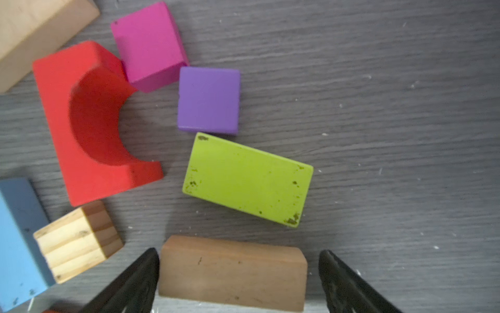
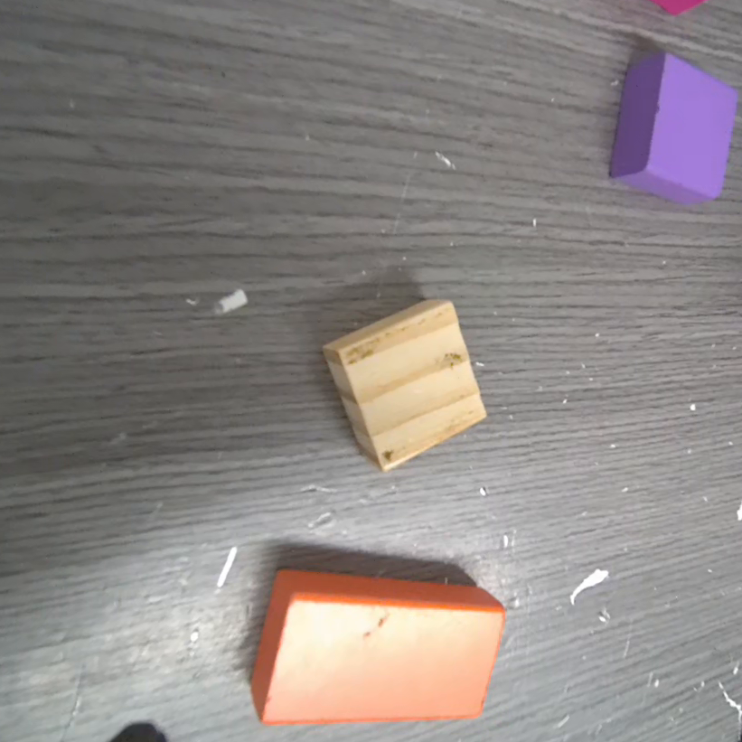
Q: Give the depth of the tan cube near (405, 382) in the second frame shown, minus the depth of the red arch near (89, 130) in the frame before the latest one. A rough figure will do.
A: 6 cm.
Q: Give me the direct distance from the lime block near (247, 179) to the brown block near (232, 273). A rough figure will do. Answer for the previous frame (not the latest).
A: 4 cm.
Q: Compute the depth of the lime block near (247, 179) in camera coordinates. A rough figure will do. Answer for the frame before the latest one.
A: 9 cm.
